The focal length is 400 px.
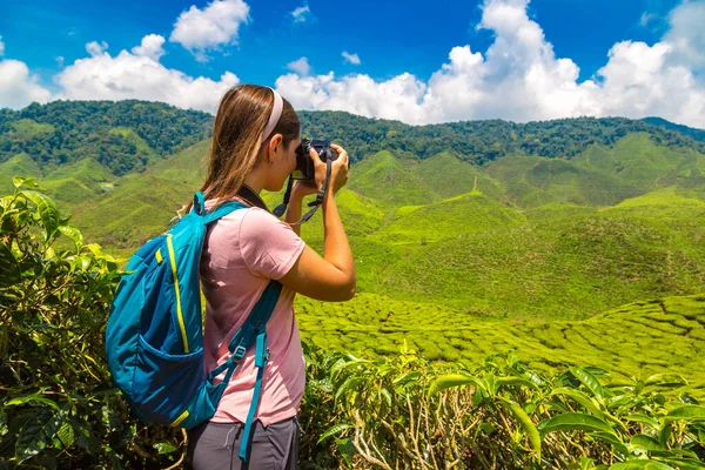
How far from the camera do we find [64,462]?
1.34 metres

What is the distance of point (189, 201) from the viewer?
52.4 inches

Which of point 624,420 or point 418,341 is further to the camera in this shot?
point 418,341

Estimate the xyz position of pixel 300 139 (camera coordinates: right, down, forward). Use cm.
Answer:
(-18, -33, 140)

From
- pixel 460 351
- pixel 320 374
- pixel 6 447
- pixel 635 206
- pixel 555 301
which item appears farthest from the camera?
pixel 635 206

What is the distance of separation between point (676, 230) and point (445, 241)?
1709cm

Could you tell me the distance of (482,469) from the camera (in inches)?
49.7

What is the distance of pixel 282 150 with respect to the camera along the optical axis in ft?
4.32

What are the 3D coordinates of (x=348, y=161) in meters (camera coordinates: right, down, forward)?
(-0.02, -0.27, 1.50)

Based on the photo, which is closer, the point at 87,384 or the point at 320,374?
the point at 87,384

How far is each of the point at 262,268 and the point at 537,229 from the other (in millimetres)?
36483

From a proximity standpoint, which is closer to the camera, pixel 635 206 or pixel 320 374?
pixel 320 374

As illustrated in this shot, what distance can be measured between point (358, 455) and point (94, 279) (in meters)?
1.05

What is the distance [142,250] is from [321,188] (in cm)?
59

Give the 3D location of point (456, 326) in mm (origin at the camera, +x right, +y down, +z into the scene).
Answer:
(4111, 3600, 15930)

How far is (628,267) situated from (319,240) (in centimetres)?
2488

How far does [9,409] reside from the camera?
3.88 ft

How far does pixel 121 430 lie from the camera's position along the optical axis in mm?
1389

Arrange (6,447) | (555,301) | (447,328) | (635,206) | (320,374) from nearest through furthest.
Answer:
1. (6,447)
2. (320,374)
3. (447,328)
4. (555,301)
5. (635,206)

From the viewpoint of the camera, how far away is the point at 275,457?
1.17m

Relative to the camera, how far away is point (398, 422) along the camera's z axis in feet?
4.45

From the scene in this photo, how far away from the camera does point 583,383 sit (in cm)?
124

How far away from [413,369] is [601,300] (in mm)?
26988
